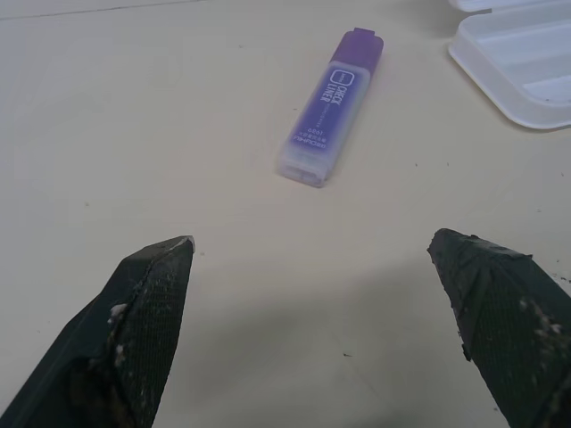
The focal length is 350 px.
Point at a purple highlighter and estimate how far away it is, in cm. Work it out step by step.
Position in the image: (331, 108)
Endpoints: (311, 95), (355, 117)
Apparent size = √((355 − 311)² + (117 − 95)²) = 49 px
True size ≈ 2.5 cm
Depth = focal length × true size ÷ apparent size = 350 × 2.5 ÷ 49 = 17.9 cm
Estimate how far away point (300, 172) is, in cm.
16.3
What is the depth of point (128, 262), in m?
0.075
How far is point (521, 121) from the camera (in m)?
0.188
